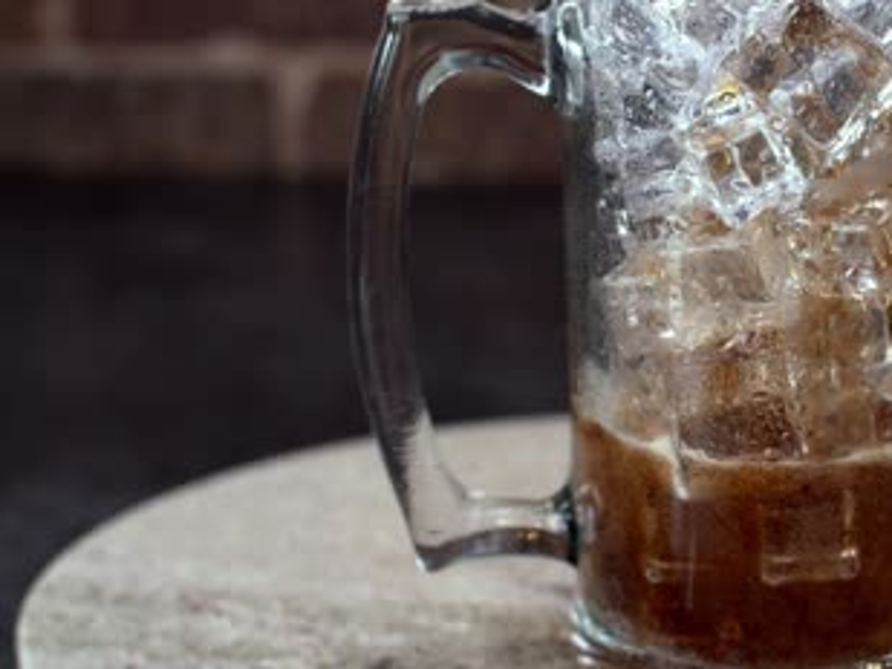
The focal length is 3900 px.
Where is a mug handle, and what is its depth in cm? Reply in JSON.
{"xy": [388, 272], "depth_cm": 96.6}
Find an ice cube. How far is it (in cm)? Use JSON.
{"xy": [818, 73], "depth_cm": 90.7}
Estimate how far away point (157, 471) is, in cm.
132.4
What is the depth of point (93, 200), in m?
1.717
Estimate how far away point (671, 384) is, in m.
0.918
